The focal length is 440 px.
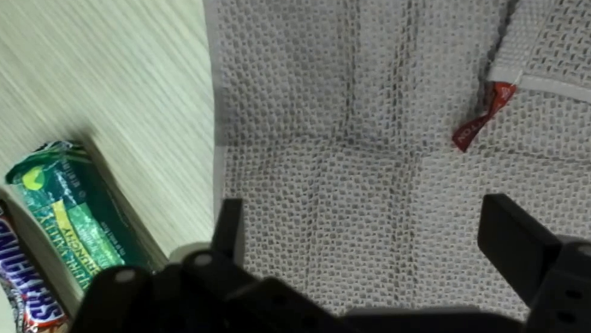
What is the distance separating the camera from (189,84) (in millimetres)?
242

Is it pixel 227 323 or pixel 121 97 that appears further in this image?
pixel 121 97

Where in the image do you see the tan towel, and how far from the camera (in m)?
(306, 84), 0.237 m

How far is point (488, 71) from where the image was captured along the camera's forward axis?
0.230 metres

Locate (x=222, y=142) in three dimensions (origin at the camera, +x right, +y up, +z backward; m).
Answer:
(-0.038, 0.013, -0.230)

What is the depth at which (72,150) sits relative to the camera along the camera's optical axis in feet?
0.798

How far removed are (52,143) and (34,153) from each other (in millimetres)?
13

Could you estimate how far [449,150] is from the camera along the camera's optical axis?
0.793 ft

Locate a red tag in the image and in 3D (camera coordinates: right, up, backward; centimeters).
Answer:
[473, 128], at (9.1, 1.9, -22.8)

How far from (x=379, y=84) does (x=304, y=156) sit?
0.185ft

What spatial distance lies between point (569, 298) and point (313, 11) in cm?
17.6

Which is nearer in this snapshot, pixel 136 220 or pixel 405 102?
pixel 405 102

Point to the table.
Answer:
[130, 84]

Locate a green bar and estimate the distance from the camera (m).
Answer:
(80, 211), 0.243 m

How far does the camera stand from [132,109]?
249 mm

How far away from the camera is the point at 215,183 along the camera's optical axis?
0.807 feet

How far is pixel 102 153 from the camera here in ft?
0.846

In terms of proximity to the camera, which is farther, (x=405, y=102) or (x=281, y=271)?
(x=281, y=271)

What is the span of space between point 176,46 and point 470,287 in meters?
0.221

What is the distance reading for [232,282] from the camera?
102 mm

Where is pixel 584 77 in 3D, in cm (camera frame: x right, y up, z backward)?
(14.4, 4.4, -22.4)
